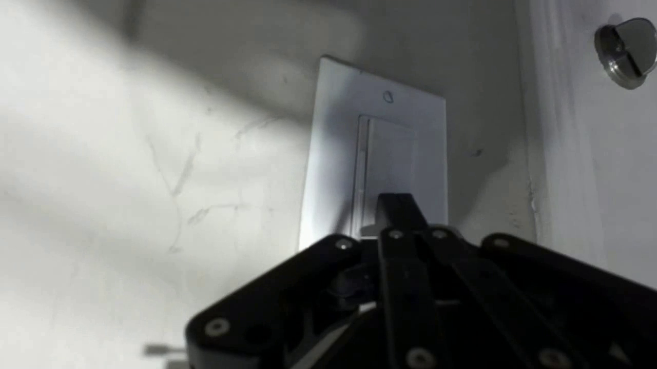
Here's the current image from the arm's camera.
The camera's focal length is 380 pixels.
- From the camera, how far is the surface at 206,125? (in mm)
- Looks like 168 mm.
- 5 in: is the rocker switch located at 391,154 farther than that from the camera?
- yes
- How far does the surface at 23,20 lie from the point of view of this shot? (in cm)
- Roughly 15.0 cm.
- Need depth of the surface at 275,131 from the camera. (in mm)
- Roughly 180 mm.
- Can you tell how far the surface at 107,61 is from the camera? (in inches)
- Its depth is about 6.2 in.
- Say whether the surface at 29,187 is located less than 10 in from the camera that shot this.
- yes
